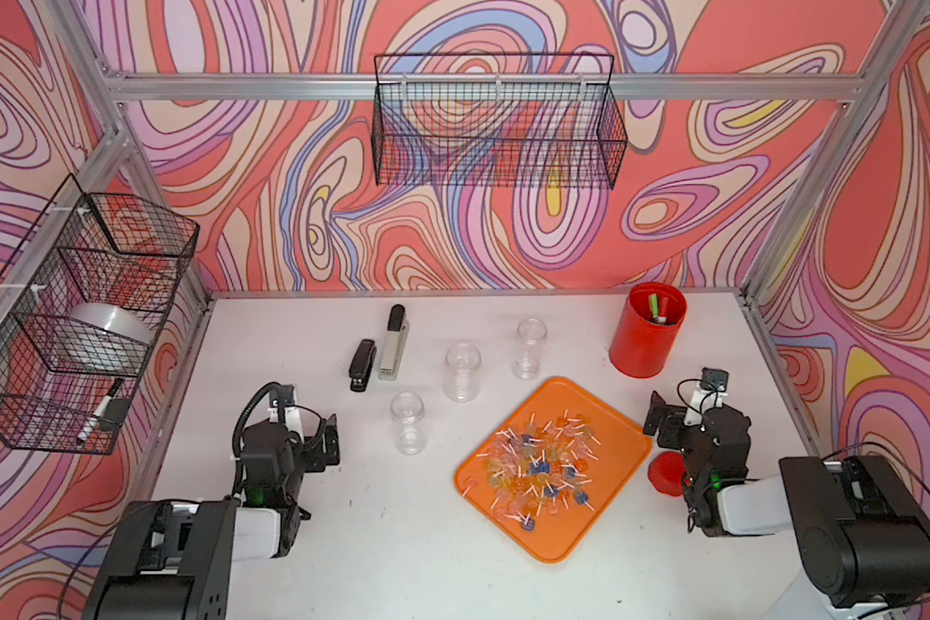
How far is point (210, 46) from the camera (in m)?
0.880
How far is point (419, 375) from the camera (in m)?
1.086
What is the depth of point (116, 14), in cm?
84.1
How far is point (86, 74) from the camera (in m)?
0.868
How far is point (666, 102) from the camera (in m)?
0.959
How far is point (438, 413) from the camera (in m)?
1.068
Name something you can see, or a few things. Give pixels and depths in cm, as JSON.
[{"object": "white roll in basket", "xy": [91, 335], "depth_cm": 71.1}]
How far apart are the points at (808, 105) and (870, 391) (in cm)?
48.1
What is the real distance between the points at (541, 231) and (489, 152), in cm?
20.4
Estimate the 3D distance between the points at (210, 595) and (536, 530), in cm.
54.5
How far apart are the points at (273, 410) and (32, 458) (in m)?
0.321
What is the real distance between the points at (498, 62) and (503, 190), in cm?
23.8
